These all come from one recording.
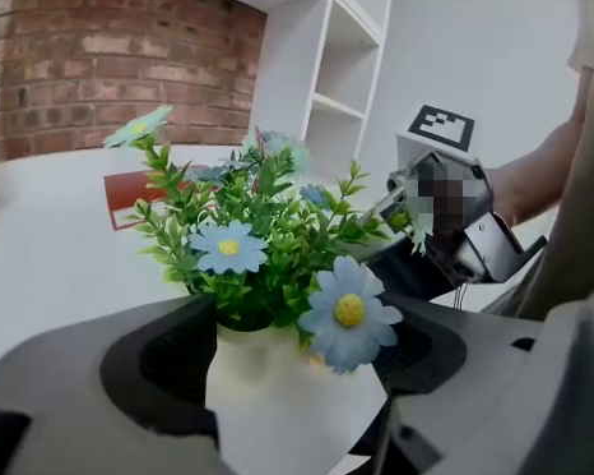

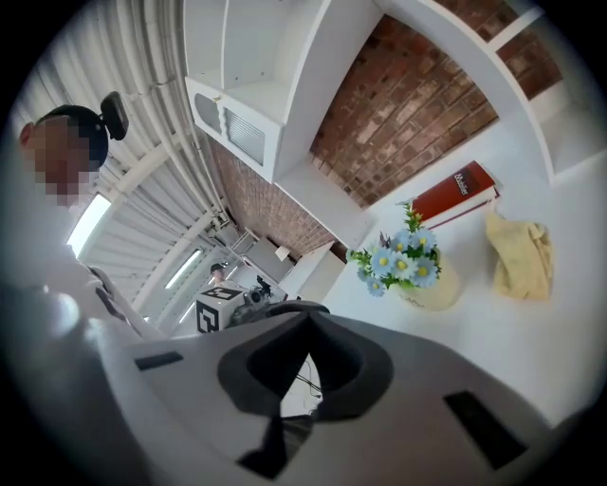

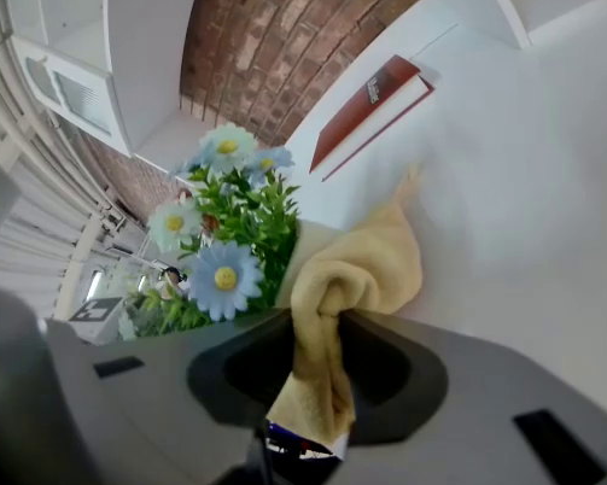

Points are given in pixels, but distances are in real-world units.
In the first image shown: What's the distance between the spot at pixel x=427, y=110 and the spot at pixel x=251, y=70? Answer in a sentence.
It's about 61.6 centimeters.
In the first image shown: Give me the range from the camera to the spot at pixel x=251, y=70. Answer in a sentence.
I'd say 47.7 centimeters.
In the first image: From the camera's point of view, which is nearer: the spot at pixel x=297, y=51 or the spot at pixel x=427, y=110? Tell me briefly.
The spot at pixel x=427, y=110, I think.
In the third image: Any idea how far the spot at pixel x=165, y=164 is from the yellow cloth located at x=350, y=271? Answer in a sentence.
The distance is about 65.3 centimeters.
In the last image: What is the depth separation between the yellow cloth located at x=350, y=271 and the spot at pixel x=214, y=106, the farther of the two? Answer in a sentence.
I'd say 45.5 centimeters.
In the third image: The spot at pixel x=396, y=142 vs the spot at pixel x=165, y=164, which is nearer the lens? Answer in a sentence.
It's the spot at pixel x=396, y=142.
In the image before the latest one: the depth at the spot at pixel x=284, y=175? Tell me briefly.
About 65.1 centimeters from the camera.
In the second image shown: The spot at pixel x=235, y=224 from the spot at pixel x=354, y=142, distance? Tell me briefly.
About 396.7 centimeters apart.
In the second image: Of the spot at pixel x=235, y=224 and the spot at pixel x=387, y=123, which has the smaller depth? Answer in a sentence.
The spot at pixel x=387, y=123 sits closer.
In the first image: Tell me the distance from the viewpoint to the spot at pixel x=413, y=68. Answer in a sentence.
The spot at pixel x=413, y=68 sits about 56.5 centimeters away.
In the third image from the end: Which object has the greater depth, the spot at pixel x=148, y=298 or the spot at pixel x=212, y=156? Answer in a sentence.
I think the spot at pixel x=212, y=156.
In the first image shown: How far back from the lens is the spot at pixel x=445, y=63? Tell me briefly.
Estimated at 47.4 centimeters.
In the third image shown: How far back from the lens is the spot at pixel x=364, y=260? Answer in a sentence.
The spot at pixel x=364, y=260 sits about 11.6 centimeters away.
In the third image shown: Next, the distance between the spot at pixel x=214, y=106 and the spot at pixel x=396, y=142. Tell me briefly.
Straight line: 70.4 centimeters.
